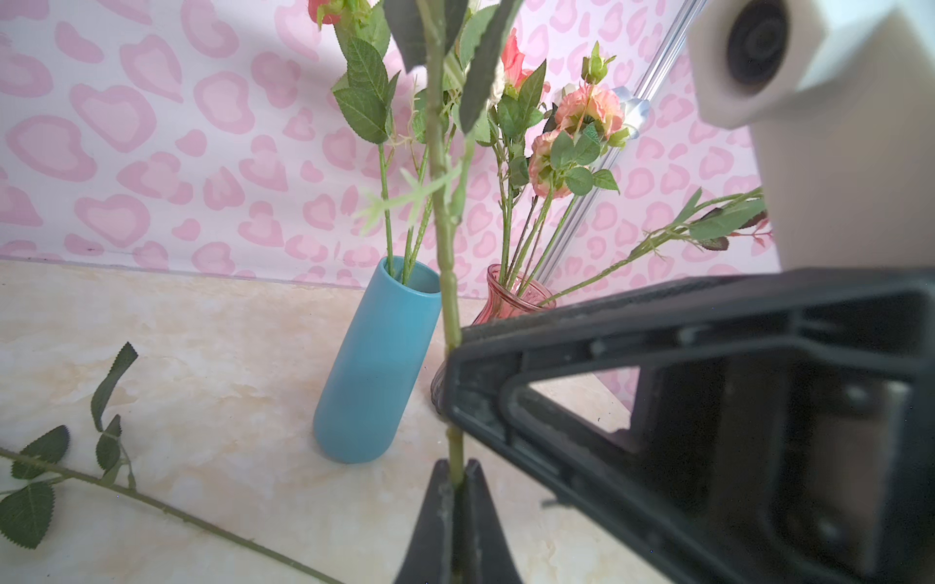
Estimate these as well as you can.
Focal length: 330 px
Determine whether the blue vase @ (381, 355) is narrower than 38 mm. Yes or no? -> no
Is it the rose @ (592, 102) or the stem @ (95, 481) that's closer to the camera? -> the stem
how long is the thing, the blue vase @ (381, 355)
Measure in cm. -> 22.0 cm
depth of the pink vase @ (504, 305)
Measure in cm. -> 40.4 cm
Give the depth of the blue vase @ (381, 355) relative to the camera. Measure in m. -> 0.312 m
